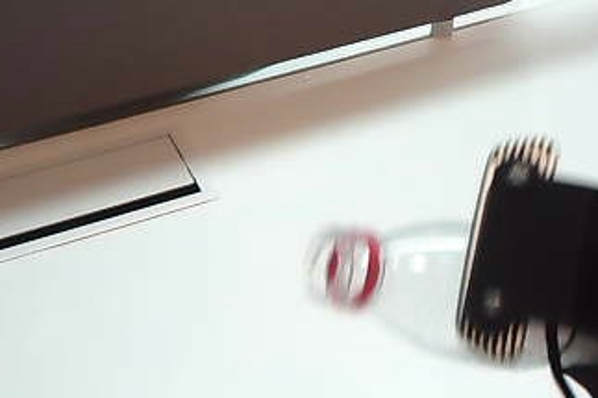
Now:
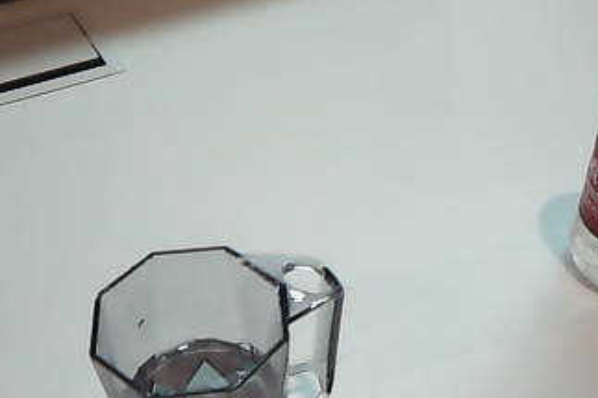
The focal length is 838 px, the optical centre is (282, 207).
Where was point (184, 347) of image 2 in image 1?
out of view
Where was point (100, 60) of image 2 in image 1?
[195, 186]
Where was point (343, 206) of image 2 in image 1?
[425, 357]
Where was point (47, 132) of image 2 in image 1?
[147, 262]
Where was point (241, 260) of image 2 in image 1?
out of view
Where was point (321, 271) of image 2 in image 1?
out of view
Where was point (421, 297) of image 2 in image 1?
out of view
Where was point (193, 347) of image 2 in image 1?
out of view
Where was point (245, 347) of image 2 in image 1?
out of view
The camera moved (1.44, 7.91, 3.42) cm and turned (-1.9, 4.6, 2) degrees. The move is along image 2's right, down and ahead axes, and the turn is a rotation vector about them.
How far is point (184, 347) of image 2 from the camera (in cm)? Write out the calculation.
In image 1: out of view, so can't triangulate
Depth: about 39.3 cm
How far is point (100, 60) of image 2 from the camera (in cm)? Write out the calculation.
In image 1: (195, 186)
Lens distortion: small
With the camera's turn undone = (195, 186) rotated by (1.9, -4.6, -2) degrees = (125, 162)
Parallax in y = 162 - 60 = 102 px
Pixels from centre = 162 - 207 = -45 px
Depth = (focal length * move down - pixels from centre * move ahead) / parallax = (838 * 7.91 - (-45) * 3.42) / 102 = (6628.58 - (-153.9)) / 102 = 6782.48 / 102 = 66.5 cm
